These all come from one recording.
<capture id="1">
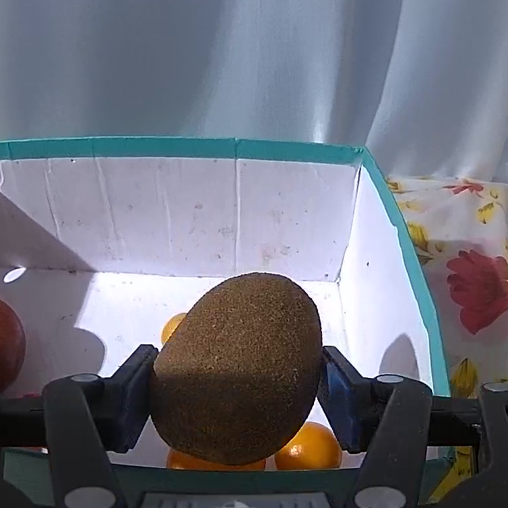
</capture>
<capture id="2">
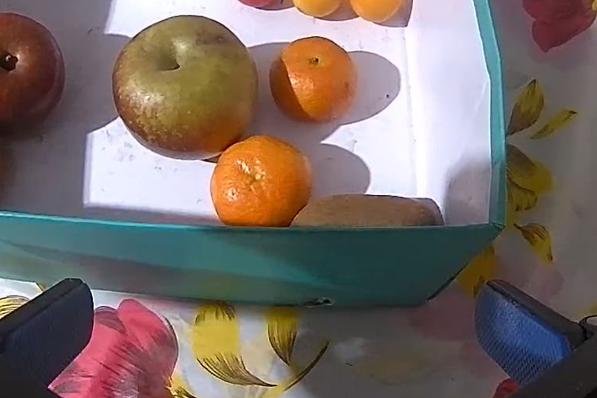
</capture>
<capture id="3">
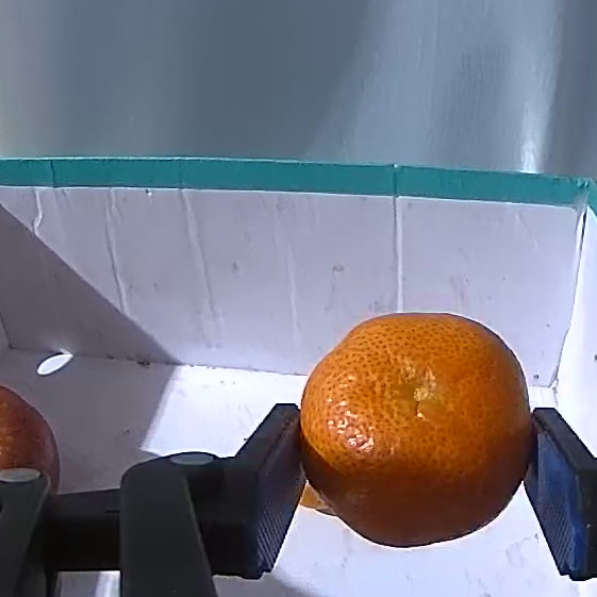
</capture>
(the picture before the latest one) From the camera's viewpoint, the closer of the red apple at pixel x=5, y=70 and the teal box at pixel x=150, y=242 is the teal box.
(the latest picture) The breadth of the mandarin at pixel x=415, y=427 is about 0.038 m.
